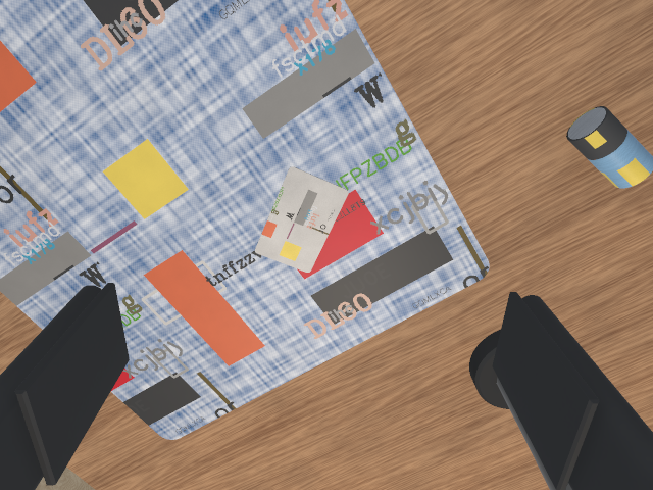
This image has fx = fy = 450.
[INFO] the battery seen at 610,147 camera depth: 33.6 cm
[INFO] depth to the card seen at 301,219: 38.9 cm
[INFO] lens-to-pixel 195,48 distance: 33.2 cm
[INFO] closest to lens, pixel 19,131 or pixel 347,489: pixel 19,131
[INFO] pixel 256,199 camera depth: 38.1 cm
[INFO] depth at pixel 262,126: 35.6 cm
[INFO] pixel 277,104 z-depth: 34.9 cm
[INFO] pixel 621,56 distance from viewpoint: 34.0 cm
